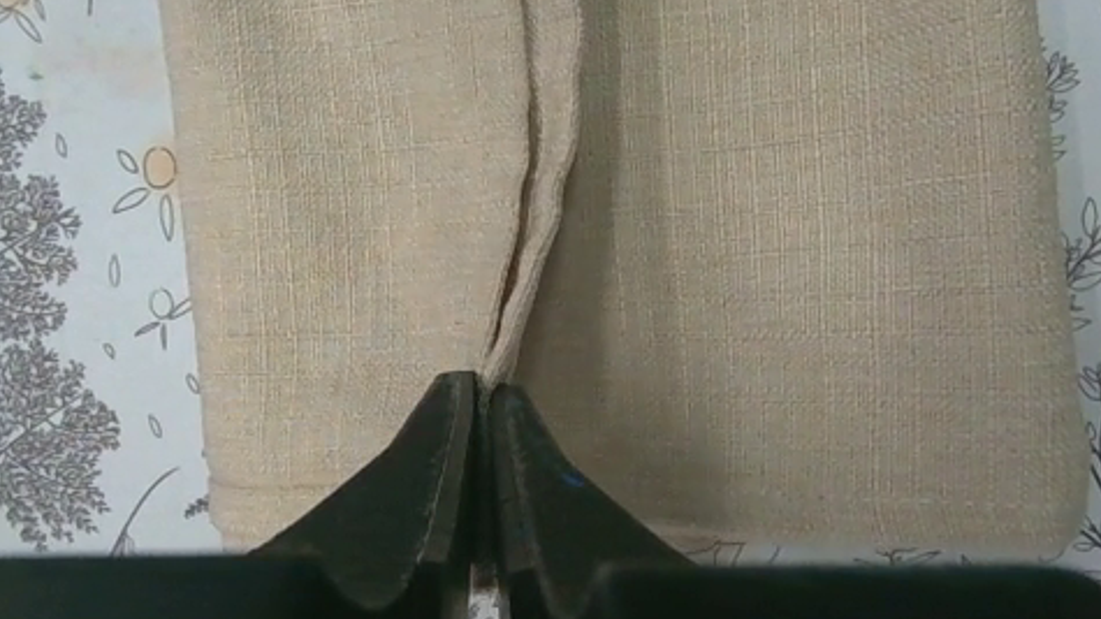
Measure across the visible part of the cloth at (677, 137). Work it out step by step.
Actual size ≈ 16.1 cm
Endpoints: (177, 137), (1046, 137)
Apparent size = 1046 − 177 = 869 px
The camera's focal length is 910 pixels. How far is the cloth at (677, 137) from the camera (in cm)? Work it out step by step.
Distance from the camera = focal length × actual size ÷ apparent size = 910 × 16.1 ÷ 869 = 16.9 cm
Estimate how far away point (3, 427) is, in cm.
23.0
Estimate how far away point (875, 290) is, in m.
0.16
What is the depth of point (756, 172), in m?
0.16
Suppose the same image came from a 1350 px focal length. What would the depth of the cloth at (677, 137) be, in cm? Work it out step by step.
Distance from the camera = focal length × actual size ÷ apparent size = 1350 × 16.1 ÷ 869 = 25.0 cm
